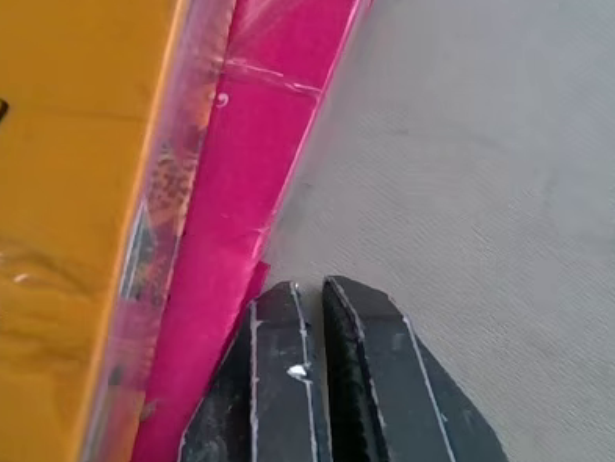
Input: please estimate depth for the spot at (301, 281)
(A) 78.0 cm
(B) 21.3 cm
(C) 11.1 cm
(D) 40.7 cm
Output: (C) 11.1 cm
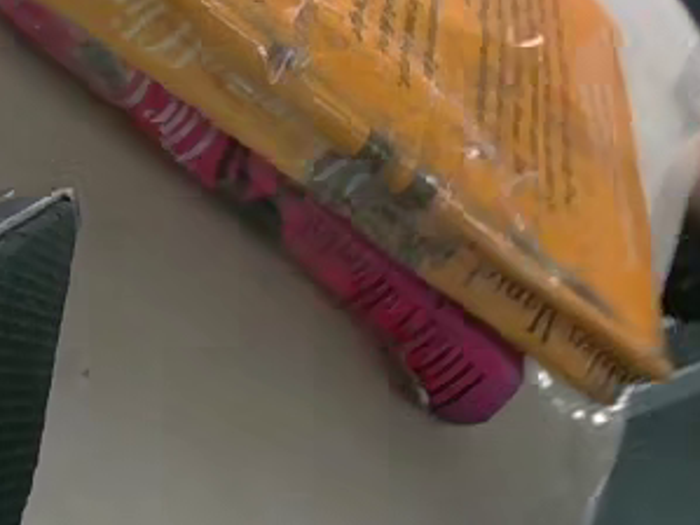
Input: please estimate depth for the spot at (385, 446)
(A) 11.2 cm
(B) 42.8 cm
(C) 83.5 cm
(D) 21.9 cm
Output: (D) 21.9 cm
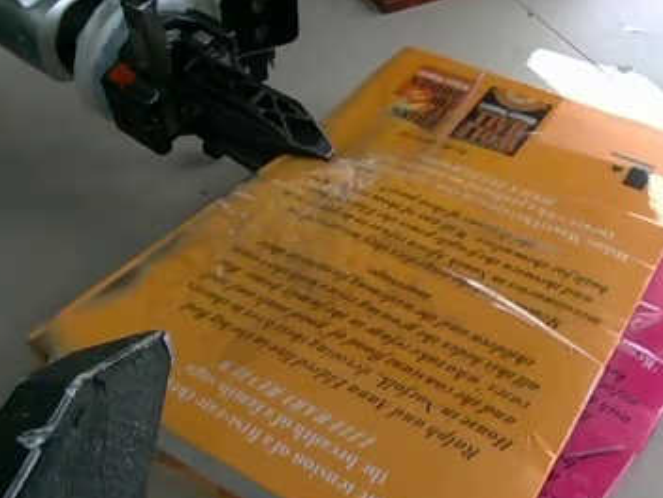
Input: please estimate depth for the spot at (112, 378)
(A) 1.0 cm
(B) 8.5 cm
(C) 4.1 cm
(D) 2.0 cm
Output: (B) 8.5 cm
